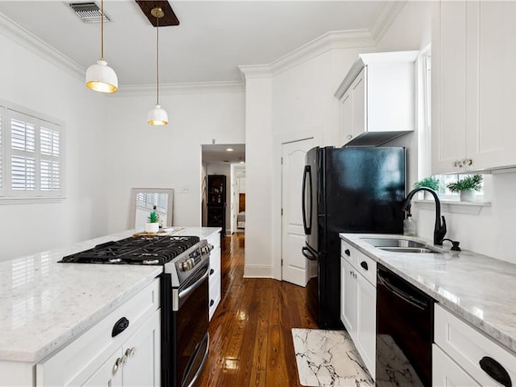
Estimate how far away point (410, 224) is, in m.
2.195
